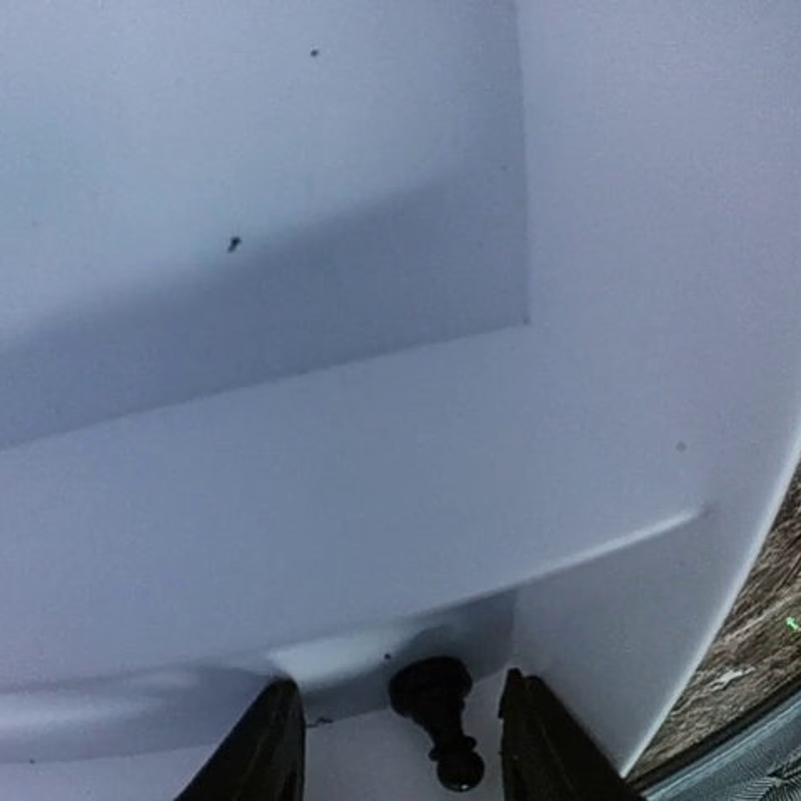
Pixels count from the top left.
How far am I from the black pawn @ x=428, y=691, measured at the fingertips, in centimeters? Around 0.7 cm.
